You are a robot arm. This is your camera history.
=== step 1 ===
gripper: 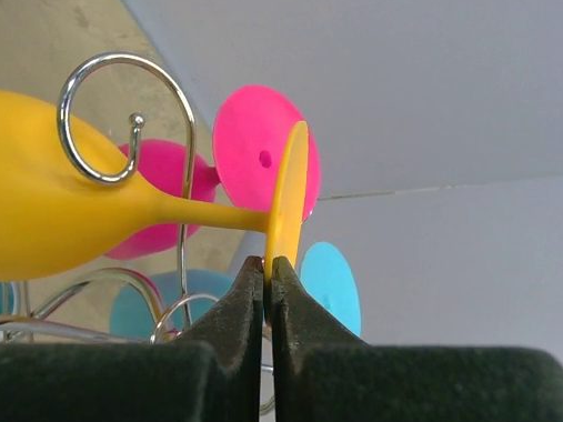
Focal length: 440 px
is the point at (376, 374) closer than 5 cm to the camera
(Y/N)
Y
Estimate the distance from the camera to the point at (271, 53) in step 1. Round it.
58 cm
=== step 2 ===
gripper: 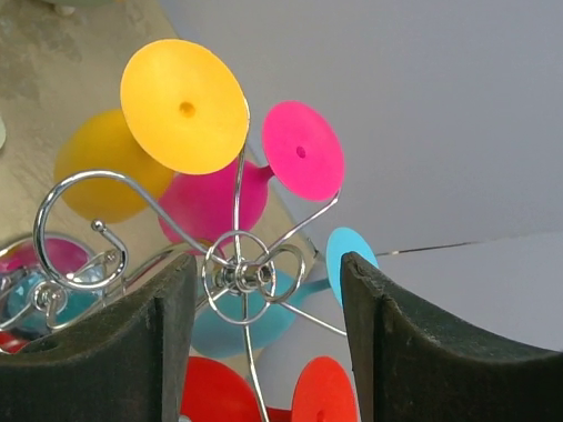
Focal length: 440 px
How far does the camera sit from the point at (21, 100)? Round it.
49 cm
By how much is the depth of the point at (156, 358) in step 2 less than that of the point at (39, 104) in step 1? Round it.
7 cm
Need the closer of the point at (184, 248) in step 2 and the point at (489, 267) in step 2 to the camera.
the point at (184, 248) in step 2
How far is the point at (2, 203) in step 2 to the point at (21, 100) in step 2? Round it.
12 cm
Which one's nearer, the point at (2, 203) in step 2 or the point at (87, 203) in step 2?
the point at (87, 203) in step 2
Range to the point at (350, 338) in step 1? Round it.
8 cm
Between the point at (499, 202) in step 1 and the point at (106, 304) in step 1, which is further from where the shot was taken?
the point at (499, 202) in step 1
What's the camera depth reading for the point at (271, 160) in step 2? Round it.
29 cm
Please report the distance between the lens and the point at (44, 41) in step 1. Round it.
47 cm
